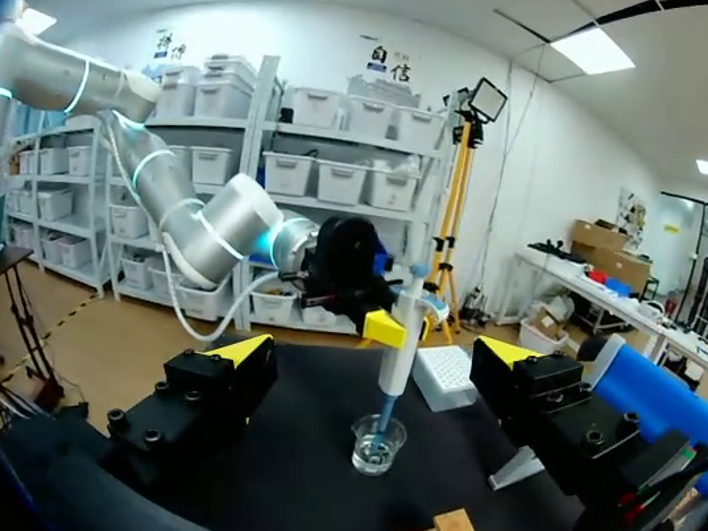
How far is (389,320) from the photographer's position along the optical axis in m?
0.247

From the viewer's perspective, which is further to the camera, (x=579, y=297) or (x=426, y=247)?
(x=579, y=297)

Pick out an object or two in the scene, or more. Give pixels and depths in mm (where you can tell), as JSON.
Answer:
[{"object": "pipette", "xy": [398, 366], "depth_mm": 258}, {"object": "beaker", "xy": [380, 443]}, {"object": "white tip box", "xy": [448, 376], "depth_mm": 462}]

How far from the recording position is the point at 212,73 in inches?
49.61

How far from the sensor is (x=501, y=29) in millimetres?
1399

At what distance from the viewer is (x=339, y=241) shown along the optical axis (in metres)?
0.300

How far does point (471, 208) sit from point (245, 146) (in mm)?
1893

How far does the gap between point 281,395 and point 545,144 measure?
3.080 meters

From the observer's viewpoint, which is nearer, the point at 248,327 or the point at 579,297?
the point at 248,327

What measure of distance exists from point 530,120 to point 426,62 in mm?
1219

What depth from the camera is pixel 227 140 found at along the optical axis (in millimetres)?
1810

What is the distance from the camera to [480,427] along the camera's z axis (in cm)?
40.7

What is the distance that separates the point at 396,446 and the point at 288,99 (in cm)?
212.9

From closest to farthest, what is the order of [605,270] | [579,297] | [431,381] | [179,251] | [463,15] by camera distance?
1. [179,251]
2. [431,381]
3. [463,15]
4. [605,270]
5. [579,297]

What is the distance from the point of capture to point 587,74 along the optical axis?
4.684 feet

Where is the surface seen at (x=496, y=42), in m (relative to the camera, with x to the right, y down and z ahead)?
(1.241, -1.976, 1.636)

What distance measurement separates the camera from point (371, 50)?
1754 mm

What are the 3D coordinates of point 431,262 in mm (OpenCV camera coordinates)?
(515, -14, 1799)
